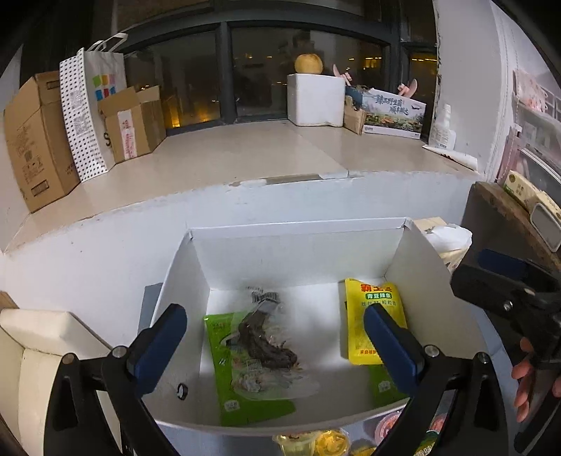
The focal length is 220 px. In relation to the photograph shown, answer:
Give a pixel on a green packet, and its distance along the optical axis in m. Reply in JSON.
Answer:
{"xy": [228, 386], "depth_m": 0.194}

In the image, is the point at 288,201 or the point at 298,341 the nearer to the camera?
the point at 298,341

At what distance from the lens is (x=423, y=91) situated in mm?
544

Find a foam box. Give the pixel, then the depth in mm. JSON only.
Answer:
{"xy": [316, 100], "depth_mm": 555}

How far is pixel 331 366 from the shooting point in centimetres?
22.0

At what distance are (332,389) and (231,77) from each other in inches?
34.37

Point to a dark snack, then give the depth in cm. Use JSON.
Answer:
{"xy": [267, 344], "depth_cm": 23.1}

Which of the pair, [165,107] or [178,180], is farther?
[165,107]

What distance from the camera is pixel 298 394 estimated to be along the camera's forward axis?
0.625 feet

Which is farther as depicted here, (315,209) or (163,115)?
(163,115)

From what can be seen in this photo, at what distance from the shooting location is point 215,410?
17.9 cm

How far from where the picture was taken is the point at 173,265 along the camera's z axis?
198 mm

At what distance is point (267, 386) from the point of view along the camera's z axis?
192mm

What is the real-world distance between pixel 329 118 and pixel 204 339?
0.686 m

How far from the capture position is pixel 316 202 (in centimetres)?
35.5

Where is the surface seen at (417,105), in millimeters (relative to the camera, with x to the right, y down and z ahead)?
(502, -490, 532)

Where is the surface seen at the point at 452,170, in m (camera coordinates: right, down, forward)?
(0.462, -0.190, 0.404)

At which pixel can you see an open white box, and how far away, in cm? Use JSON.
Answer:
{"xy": [196, 267], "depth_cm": 26.4}

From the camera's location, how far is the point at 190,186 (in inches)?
12.10

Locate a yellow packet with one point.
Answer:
(361, 323)

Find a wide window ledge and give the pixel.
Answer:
[281,154]

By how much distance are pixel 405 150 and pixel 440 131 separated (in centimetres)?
24.0

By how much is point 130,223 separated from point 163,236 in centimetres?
6.3
